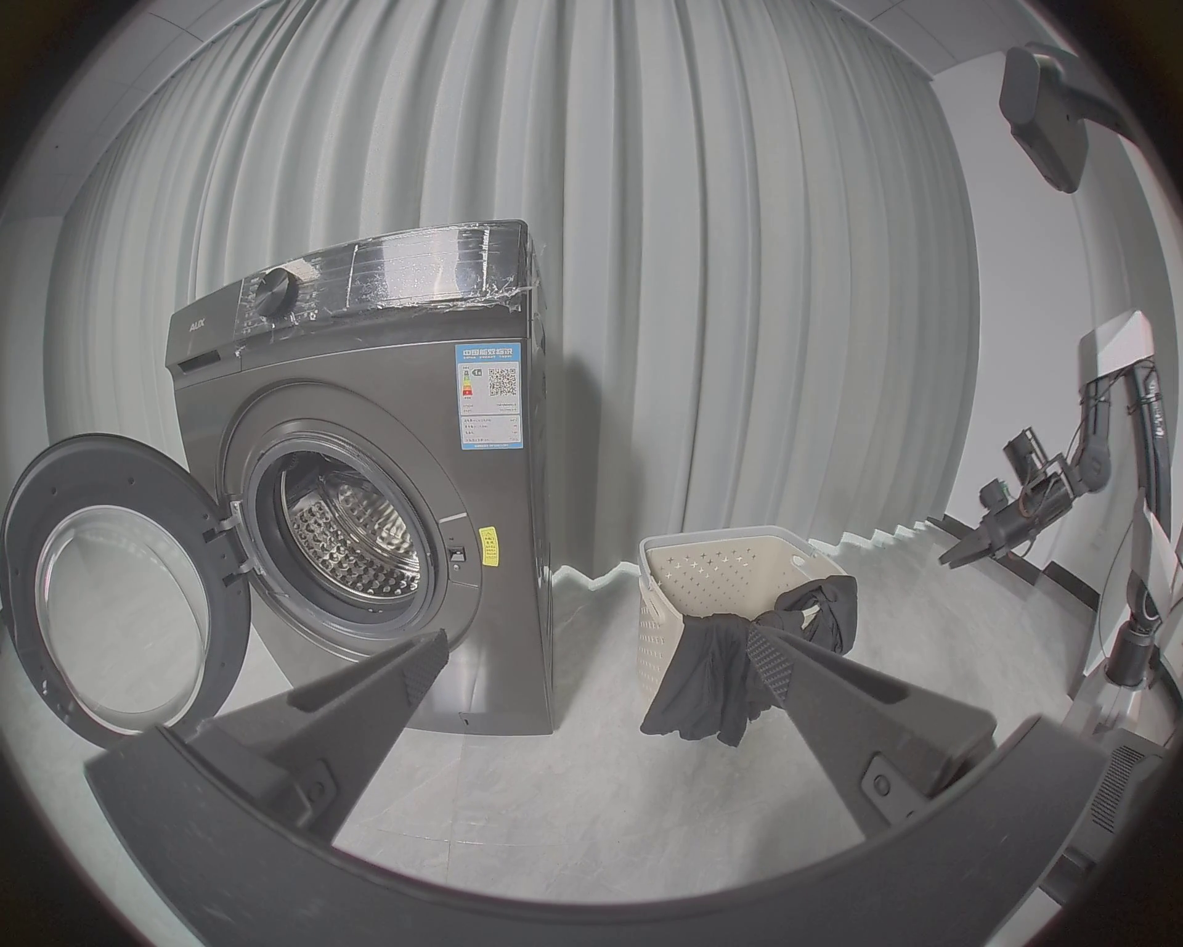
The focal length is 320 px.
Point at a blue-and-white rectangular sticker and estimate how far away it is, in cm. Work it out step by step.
Position in the image: (487, 366)
Edges: (487, 343), (490, 449)
Apparent span = √((490 - 487)² + (449 - 343)²) = 106 px
True span ≈ 11.0 cm
Depth = focal length · true span / apparent span = 320 · 11.0 / 106 = 33.2 cm
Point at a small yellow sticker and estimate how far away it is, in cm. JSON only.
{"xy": [490, 553], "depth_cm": 37.6}
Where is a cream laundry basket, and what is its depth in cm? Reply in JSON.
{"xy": [721, 570], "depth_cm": 70.7}
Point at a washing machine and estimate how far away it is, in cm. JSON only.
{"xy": [359, 393], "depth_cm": 30.1}
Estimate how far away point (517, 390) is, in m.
0.319
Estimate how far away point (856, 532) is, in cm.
121.0
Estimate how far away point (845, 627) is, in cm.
42.0
